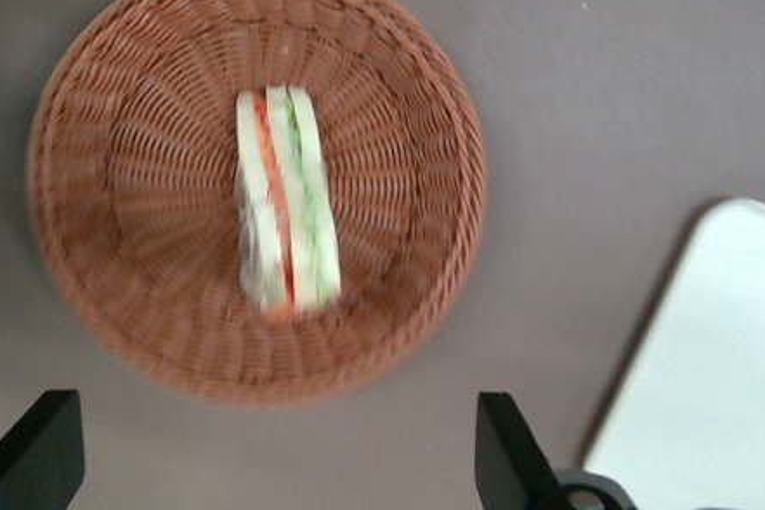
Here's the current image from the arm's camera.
Input: How far do the fingertips need to slide left or right to match up with the basket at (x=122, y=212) in inches?
Output: 5.4 inches left
Input: Quick sanity check: is the sandwich closer than 20 inches to the end effector tips? True or false?
Output: True
Input: Please estimate how far the basket lies ahead of the gripper tips along its pointing axis. Give it in inches.
Output: 12.4 inches
